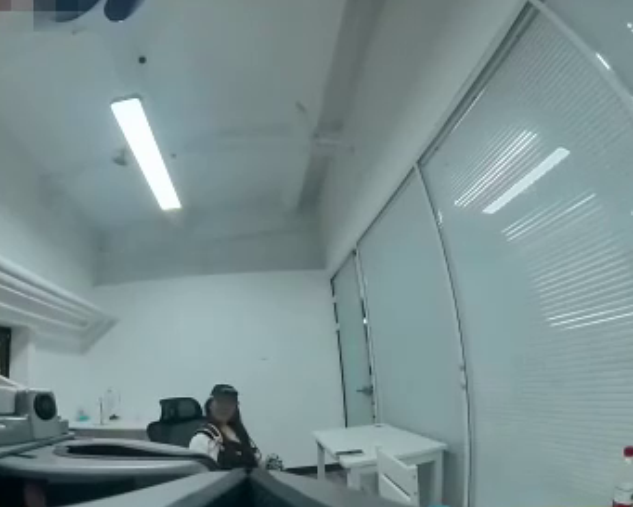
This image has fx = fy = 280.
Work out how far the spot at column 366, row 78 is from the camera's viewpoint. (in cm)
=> Around 241.9cm.
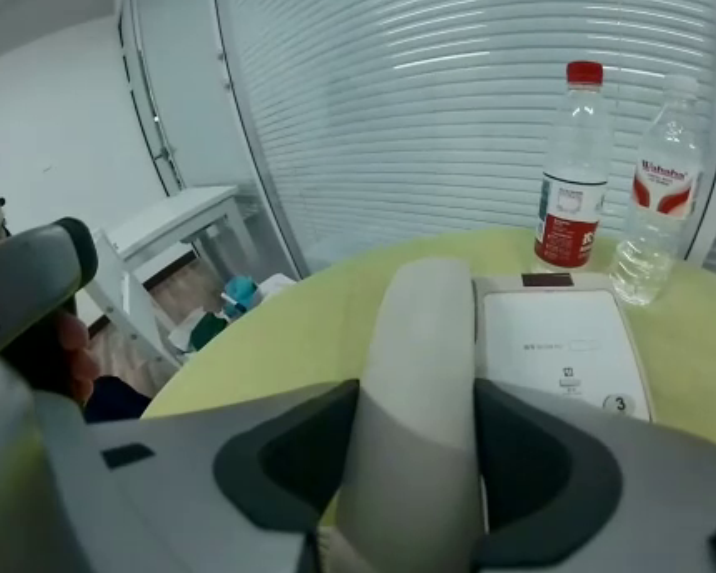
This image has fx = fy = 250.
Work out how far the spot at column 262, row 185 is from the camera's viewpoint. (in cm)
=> Around 82.3cm.
